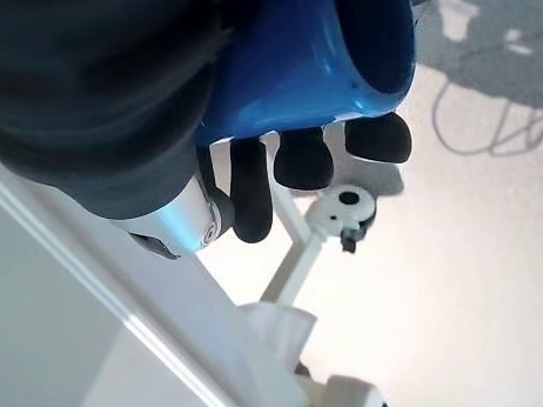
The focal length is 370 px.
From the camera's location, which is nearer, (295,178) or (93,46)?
(93,46)

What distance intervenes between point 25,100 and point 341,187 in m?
0.706

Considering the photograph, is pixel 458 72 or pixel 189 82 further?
pixel 458 72

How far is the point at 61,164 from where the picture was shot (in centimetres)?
6.7

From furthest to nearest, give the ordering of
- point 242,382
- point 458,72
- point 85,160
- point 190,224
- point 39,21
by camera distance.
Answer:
point 458,72 > point 242,382 > point 190,224 > point 85,160 > point 39,21

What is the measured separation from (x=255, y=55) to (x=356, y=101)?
23 mm

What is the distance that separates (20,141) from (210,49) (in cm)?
3.8

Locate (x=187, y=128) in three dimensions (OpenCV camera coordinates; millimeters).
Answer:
(-17, -15, 72)

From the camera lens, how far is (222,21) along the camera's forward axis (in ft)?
0.257

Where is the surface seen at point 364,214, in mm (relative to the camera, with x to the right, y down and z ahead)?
(187, 22, 749)

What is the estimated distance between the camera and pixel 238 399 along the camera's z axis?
266mm

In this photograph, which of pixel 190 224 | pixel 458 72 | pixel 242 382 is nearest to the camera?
pixel 190 224

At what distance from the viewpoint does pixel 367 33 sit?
0.083 m

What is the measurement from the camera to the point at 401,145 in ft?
0.431

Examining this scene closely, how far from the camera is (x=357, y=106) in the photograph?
76 millimetres

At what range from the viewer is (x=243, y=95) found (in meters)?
0.087

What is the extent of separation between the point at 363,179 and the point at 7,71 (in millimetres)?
691

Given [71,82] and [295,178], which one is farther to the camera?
[295,178]

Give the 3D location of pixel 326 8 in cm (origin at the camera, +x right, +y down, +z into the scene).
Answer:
(1.0, -3.4, 6.5)

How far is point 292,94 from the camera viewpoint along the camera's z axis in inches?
3.08

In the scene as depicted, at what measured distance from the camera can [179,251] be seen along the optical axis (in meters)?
0.118

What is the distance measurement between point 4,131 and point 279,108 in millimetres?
53

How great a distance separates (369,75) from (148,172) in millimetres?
53
